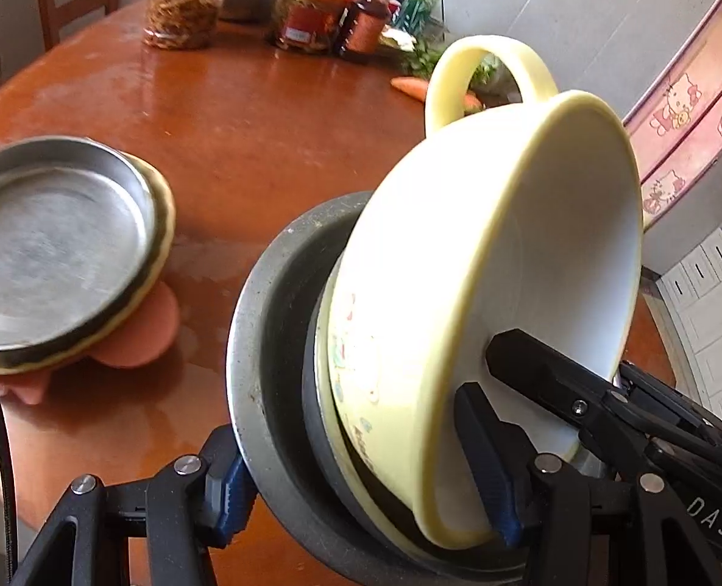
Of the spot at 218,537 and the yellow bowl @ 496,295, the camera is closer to the spot at 218,537.
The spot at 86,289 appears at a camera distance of 0.139 meters.
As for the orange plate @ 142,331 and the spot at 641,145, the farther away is the spot at 641,145.
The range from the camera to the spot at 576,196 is 0.102 meters.
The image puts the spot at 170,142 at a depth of 0.249 meters.
